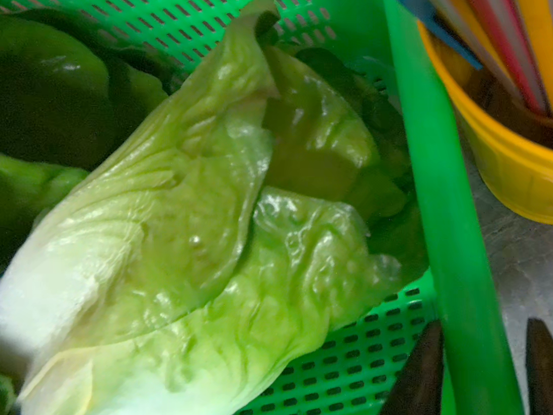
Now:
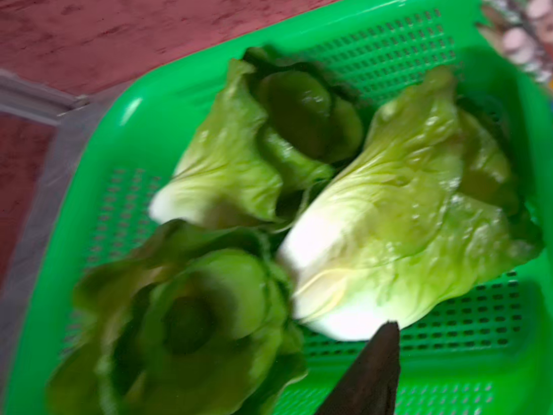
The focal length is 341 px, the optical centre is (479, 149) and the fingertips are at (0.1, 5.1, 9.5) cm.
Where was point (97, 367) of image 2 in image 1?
out of view
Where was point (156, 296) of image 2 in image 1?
out of view
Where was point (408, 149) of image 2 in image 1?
[188, 124]
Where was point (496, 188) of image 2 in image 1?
[353, 176]
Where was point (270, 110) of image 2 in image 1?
out of view
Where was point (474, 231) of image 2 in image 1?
[312, 249]
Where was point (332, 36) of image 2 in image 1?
out of view
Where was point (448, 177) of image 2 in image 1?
[244, 161]
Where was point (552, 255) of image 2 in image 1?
[438, 268]
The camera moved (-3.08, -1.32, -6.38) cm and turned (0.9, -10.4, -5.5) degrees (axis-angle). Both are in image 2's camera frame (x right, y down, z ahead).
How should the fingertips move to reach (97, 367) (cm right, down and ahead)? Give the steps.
Same point in image 1: out of view, so can't triangulate
Depth by eye: about 14.8 cm
Right of the camera: about -16.6 cm
Down from the camera: about 8.8 cm
From the fingertips = (right, down, depth) - fingertips = (-16.6, 8.8, 14.8) - (0.1, 5.1, 9.5) = (-16.7, 3.7, 5.3) cm
Would closing now pinch that exact spot? no
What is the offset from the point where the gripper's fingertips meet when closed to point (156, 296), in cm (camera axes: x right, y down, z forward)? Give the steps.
Same point in image 1: out of view, so can't triangulate
Depth by eye: about 16.7 cm
Right of the camera: about -15.9 cm
Down from the camera: about 6.7 cm
From the fingertips = (right, down, depth) - fingertips = (-15.9, 6.7, 16.7) - (0.1, 5.1, 9.5) = (-16.0, 1.6, 7.2) cm
Would closing now pinch that exact spot? no
